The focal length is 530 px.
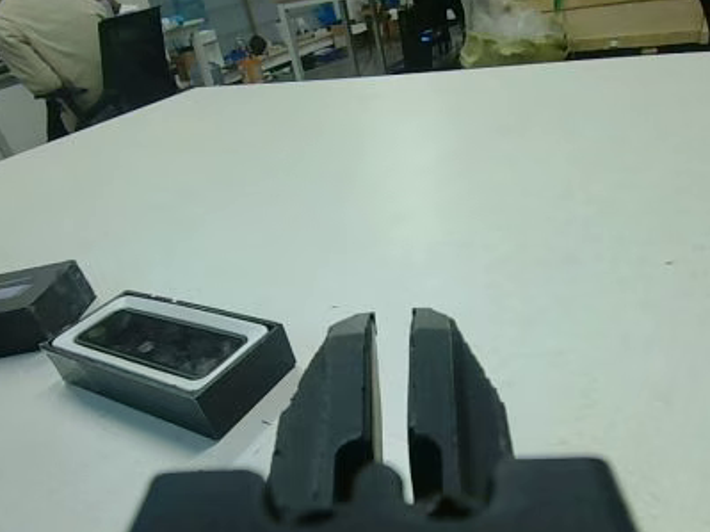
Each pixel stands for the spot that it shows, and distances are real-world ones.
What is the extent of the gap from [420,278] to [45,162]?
63.3 centimetres

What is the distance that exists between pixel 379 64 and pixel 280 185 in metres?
3.674

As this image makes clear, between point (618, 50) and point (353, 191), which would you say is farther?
point (618, 50)

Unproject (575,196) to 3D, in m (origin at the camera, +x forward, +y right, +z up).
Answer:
(0.309, 0.129, 0.040)

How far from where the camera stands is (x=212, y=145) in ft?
2.015

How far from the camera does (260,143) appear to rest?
579 mm

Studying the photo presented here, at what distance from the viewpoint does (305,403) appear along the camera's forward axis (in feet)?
0.275

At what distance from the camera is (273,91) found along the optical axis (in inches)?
31.90

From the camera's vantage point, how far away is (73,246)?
16.56 inches

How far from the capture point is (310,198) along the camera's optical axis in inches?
15.87

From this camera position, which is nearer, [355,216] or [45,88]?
[355,216]

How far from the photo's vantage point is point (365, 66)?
3.982 meters

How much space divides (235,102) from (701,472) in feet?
2.563

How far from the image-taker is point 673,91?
0.439m

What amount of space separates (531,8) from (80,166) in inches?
84.34

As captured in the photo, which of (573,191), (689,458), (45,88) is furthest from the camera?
(45,88)

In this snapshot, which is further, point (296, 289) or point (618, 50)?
point (618, 50)

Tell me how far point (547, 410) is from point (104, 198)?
0.467 meters

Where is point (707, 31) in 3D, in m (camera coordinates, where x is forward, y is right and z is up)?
(1.960, 1.278, 0.850)

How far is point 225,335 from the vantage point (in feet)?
0.711

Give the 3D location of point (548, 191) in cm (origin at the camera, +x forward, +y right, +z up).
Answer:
(32.5, 11.8, 4.5)

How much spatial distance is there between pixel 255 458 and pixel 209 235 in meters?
0.228

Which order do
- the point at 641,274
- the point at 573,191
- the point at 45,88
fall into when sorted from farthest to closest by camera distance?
the point at 45,88, the point at 573,191, the point at 641,274
